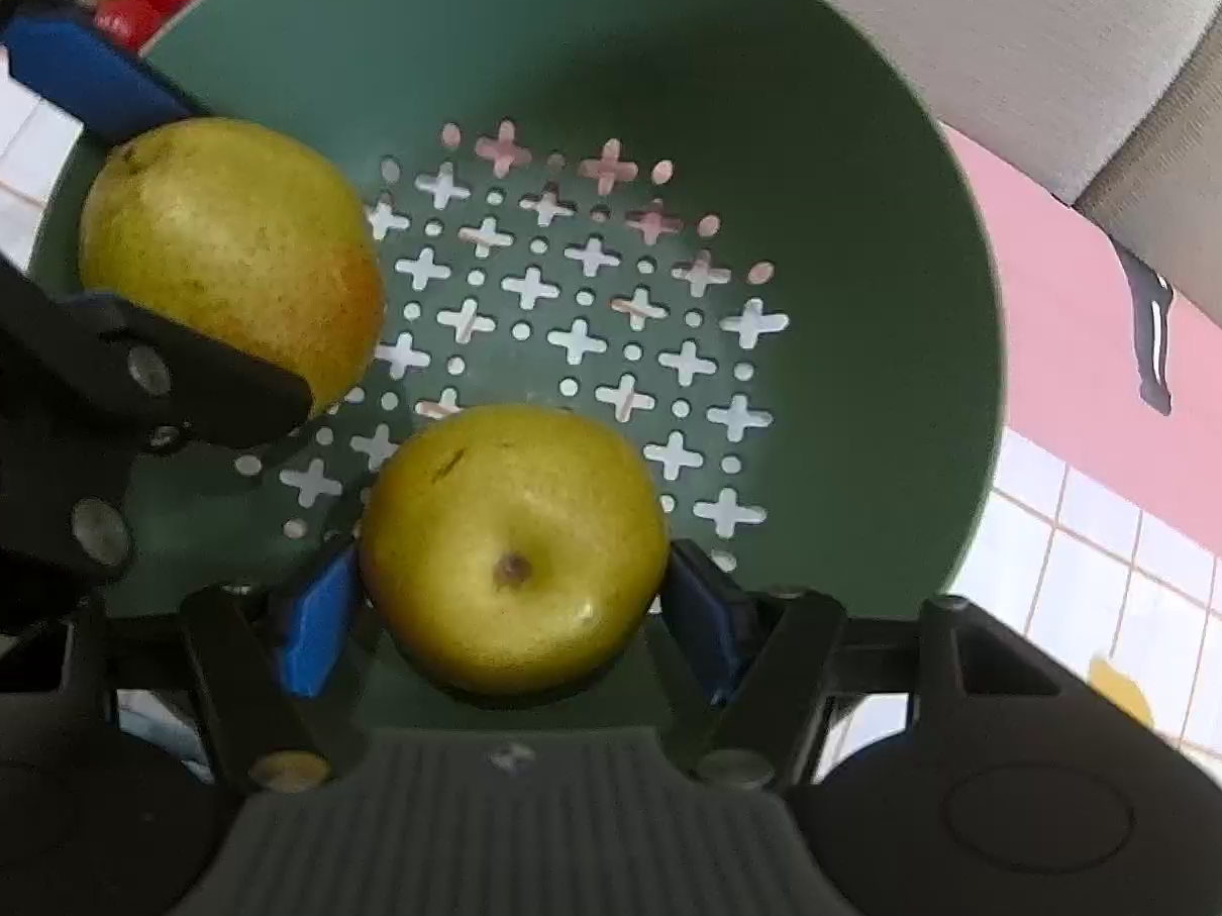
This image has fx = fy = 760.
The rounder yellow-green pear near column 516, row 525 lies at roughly 0.12 metres from the camera.
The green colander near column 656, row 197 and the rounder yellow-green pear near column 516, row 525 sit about 0.12 metres from each other.
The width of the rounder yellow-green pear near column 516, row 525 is 0.05 metres.
